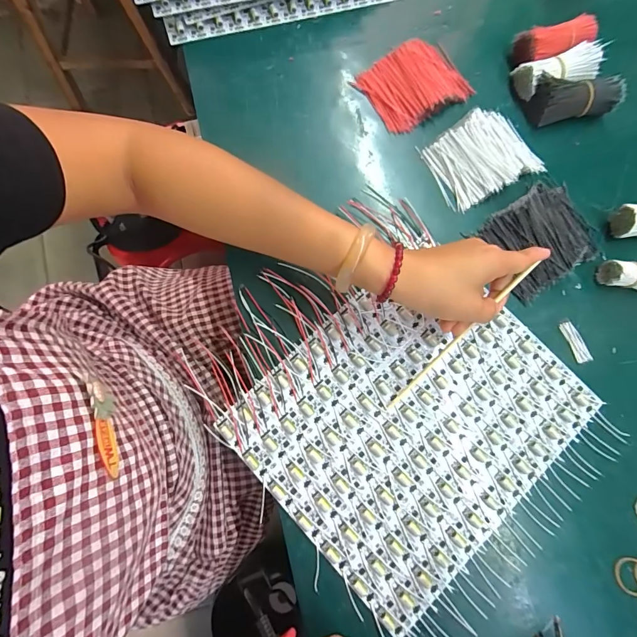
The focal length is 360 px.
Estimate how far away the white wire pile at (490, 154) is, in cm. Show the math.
Opposite edges: (436, 183), (520, 135)
Actual size ≈ 10.6 cm
Apparent size = √((520 - 436)² + (183 - 135)²) = 97 px
Distance = focal length · actual size / apparent size = 360 · 10.6 / 97 = 39.3 cm
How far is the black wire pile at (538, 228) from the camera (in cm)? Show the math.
Opposite edges: (513, 295), (593, 238)
Actual size ≈ 10.5 cm
Apparent size = √((593 - 513)² + (295 - 238)²) = 98 px
Distance = focal length · actual size / apparent size = 360 · 10.5 / 98 = 38.6 cm
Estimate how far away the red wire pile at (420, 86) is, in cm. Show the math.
Opposite edges: (375, 112), (448, 60)
Actual size ≈ 10.3 cm
Apparent size = √((448 - 375)² + (112 - 60)²) = 90 px
Distance = focal length · actual size / apparent size = 360 · 10.3 / 90 = 41.2 cm
